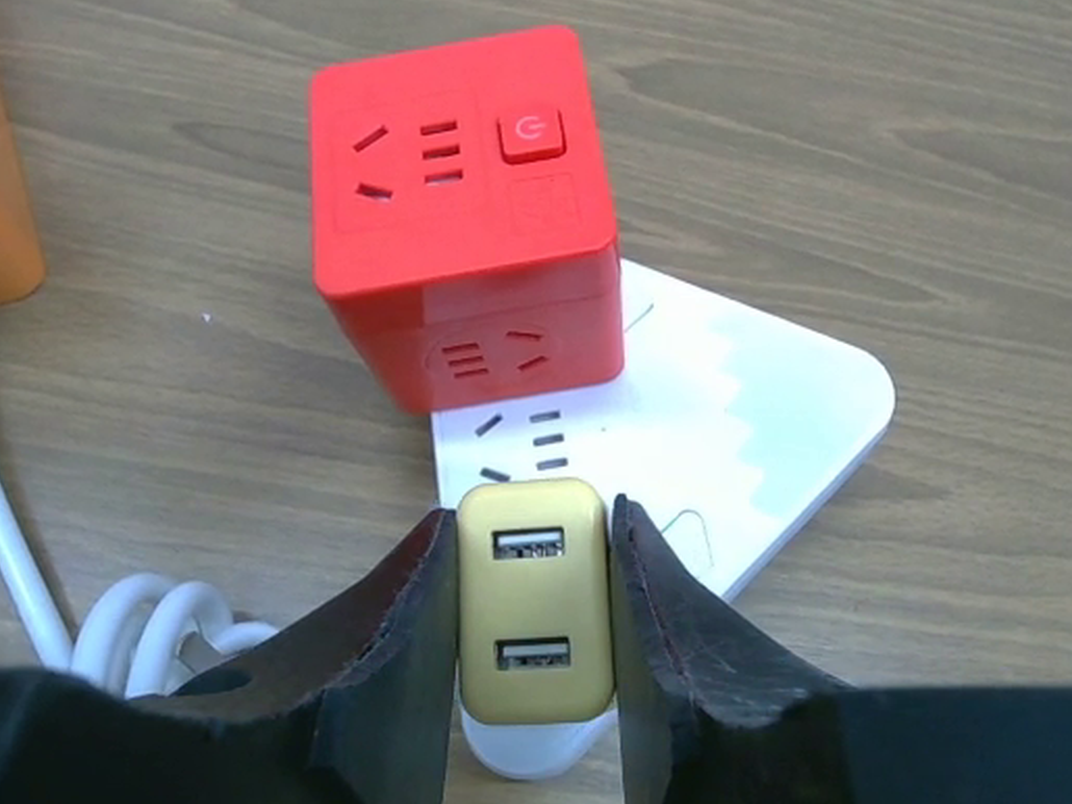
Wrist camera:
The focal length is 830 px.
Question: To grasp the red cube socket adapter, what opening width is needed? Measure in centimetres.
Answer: 5.6cm.

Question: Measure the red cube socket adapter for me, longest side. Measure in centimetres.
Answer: 7.9cm.

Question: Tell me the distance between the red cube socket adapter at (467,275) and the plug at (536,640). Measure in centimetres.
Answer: 6.7cm.

